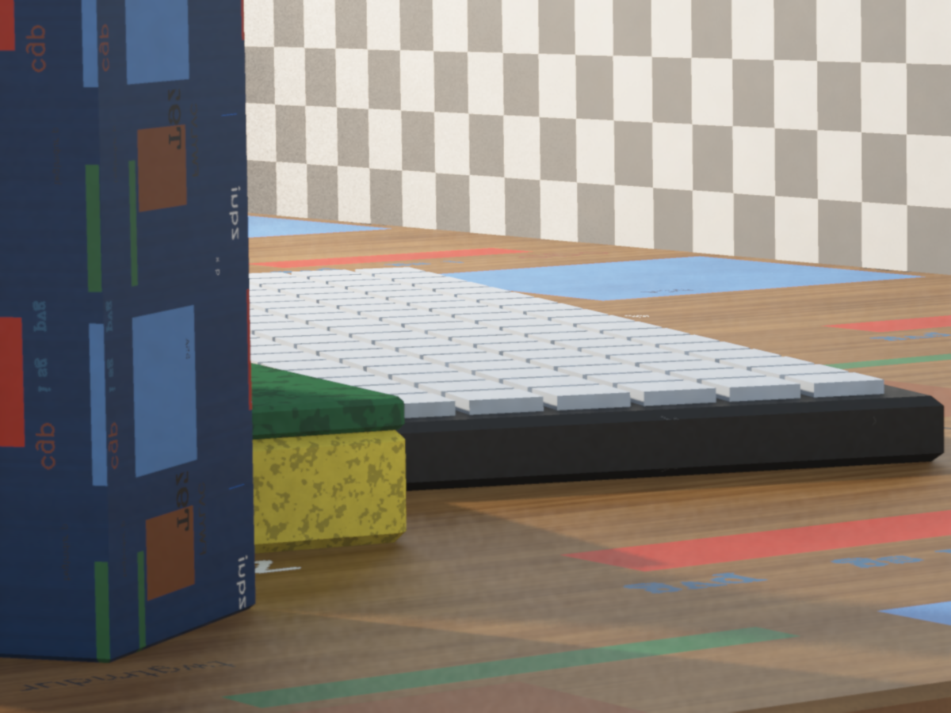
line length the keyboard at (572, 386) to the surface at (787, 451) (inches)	1.9
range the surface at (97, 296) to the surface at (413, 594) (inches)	3.9
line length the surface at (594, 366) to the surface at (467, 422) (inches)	3.1
